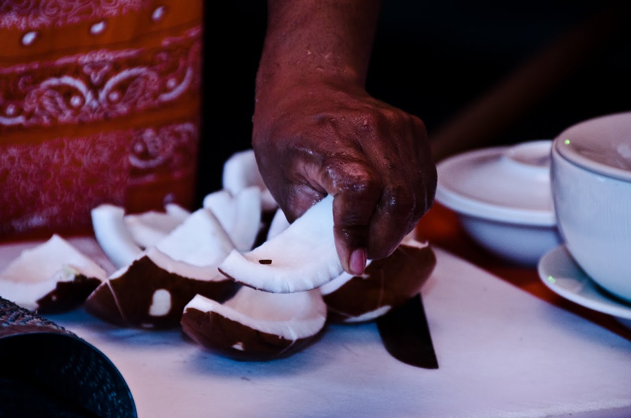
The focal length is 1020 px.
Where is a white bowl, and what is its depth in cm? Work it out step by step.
Location: (503, 199)
Opposite edges: (461, 153), (549, 249)
Apparent span = sqrt((549 - 461)^2 + (249 - 153)^2) = 130 px
Real span ≈ 9.2 cm
Depth = focal length * real span / apparent span = 1020 * 9.2 / 130 = 72.2 cm
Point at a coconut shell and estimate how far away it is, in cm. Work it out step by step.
Location: (142, 291)
Opposite edges: (85, 302), (236, 286)
Apparent span = sqrt((236 - 85)^2 + (302 - 286)^2) = 152 px
Real span ≈ 8.8 cm
Depth = focal length * real span / apparent span = 1020 * 8.8 / 152 = 59.1 cm
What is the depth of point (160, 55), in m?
0.748
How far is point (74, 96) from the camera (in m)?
0.729
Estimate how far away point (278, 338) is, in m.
0.564
